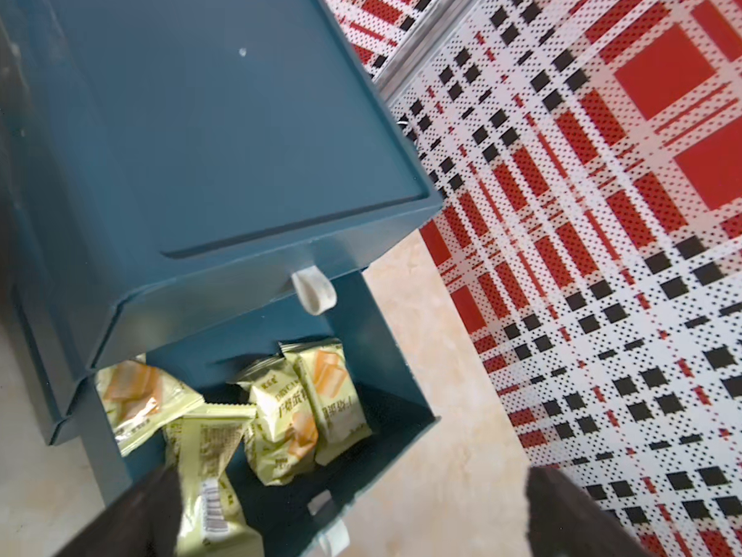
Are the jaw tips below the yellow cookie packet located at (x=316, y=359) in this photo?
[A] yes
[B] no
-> [A] yes
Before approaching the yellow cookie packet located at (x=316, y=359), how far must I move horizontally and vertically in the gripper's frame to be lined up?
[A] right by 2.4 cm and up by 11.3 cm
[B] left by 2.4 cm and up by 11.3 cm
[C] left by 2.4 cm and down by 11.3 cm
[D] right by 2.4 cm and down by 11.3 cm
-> [C] left by 2.4 cm and down by 11.3 cm
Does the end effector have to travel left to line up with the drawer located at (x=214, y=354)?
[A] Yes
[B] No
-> [A] Yes
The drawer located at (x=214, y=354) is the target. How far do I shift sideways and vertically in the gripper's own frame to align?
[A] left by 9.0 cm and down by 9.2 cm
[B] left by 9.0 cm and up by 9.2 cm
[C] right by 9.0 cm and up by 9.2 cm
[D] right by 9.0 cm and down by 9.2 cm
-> [A] left by 9.0 cm and down by 9.2 cm
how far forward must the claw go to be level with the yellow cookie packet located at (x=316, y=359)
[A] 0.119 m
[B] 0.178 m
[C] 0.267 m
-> [B] 0.178 m
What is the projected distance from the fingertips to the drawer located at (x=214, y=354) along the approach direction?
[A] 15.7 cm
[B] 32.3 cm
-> [A] 15.7 cm
